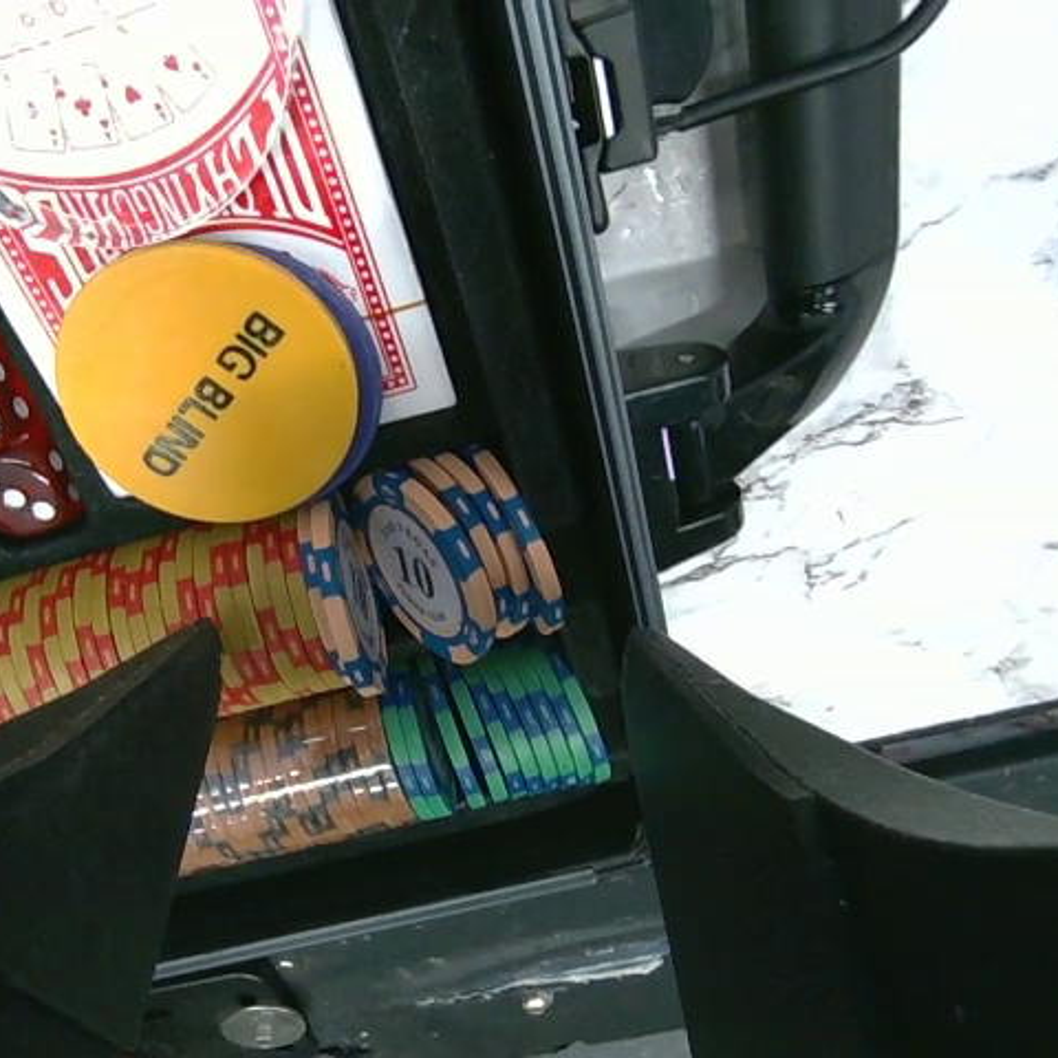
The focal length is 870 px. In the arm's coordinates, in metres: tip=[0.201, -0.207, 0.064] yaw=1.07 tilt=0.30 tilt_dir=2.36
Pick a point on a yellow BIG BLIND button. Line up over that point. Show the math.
Yellow BIG BLIND button: at (203, 364)
Where the gripper would land: (417, 603)
Error right in the picture: about -0.031 m
Error up in the picture: about 0.047 m
Picture right, in the arm's axes = (cos(yaw), sin(yaw)) = (cos(1.07), sin(1.07)) = (0.480, 0.877)
Picture up, in the arm's axes = (-sin(yaw), cos(yaw)) = (-0.877, 0.480)
Move = error right * picture right + error up * picture up = -0.031 * (0.480, 0.877) + 0.047 * (-0.877, 0.480) = (-0.056, -0.005) m
Goal = tip + move = (0.201, -0.207) + (-0.056, -0.005) = (0.145, -0.212) m
Length of the move = sqrt((-0.056)^2 + (-0.005)^2) = 0.056 m
Lined up before moving (within 0.02 m)? 0.056 >= 0.02, so no
